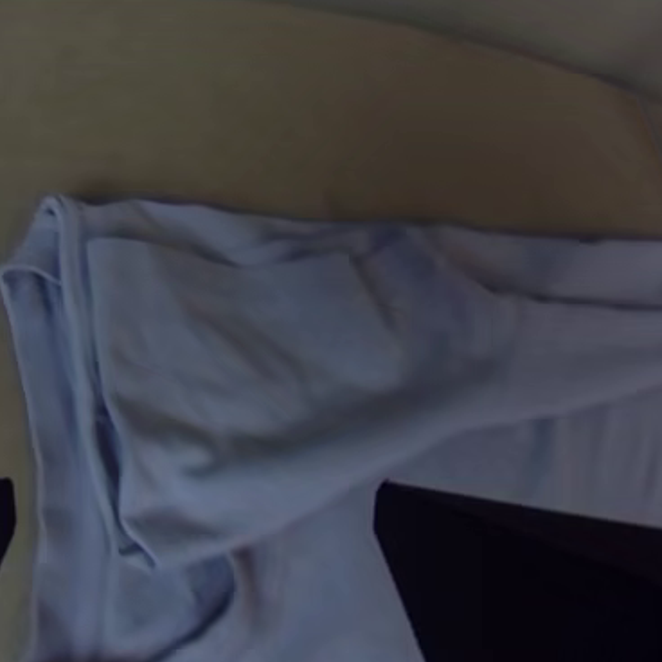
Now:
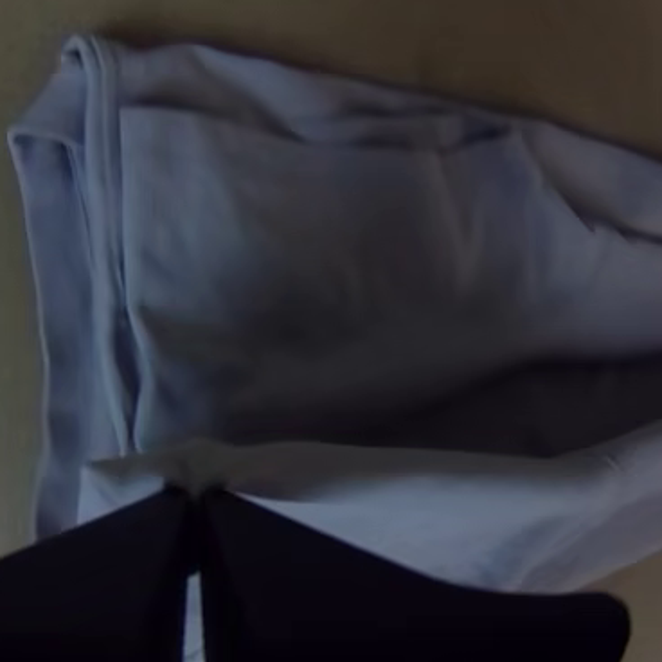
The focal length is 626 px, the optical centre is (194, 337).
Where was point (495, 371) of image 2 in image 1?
[444, 430]
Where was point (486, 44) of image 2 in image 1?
[384, 172]
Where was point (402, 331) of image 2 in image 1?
[348, 404]
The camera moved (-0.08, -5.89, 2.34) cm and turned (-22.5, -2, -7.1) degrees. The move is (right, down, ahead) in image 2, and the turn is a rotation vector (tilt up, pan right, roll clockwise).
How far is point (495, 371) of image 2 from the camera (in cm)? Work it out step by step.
Same point in image 1: (444, 430)
Lens distortion: too large to triangulate
Estimated depth: about 22.6 cm
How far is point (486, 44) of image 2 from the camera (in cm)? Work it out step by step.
Same point in image 1: (384, 172)
Lens distortion: too large to triangulate
Estimated depth: about 24.0 cm
